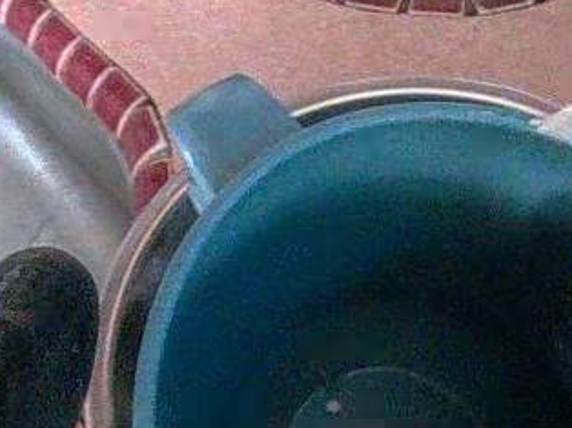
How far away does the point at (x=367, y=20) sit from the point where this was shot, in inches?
9.4 inches
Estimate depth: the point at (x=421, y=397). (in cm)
15.8 centimetres
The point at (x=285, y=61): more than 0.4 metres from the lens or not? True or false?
False
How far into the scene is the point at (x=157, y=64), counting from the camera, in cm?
24.2 centimetres
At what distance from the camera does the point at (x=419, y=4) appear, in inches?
9.5 inches
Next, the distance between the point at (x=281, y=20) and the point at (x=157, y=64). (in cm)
4.3 centimetres
